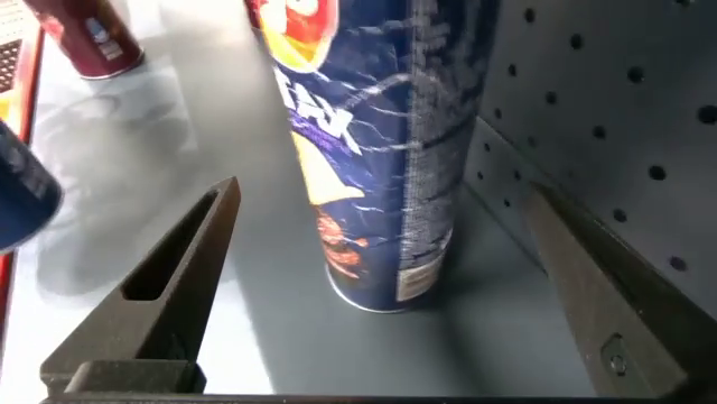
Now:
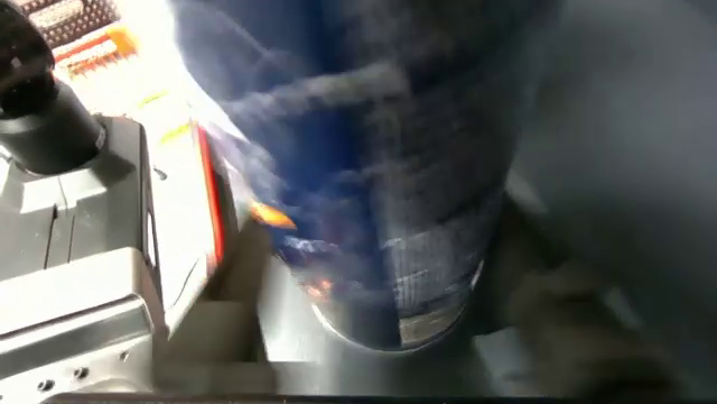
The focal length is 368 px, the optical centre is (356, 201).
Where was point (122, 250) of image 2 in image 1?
out of view
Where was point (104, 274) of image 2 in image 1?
out of view
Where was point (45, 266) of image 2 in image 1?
out of view
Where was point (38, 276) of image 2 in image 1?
out of view
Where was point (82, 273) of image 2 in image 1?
out of view
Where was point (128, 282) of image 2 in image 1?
out of view
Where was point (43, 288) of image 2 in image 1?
out of view
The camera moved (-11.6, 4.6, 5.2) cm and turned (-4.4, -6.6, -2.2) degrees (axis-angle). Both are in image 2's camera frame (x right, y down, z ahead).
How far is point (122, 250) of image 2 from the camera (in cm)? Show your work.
Same point in image 1: out of view, so can't triangulate
Depth by eye ≈ 34.5 cm
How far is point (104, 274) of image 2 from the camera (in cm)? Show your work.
Same point in image 1: out of view, so can't triangulate
Depth by eye ≈ 33.0 cm
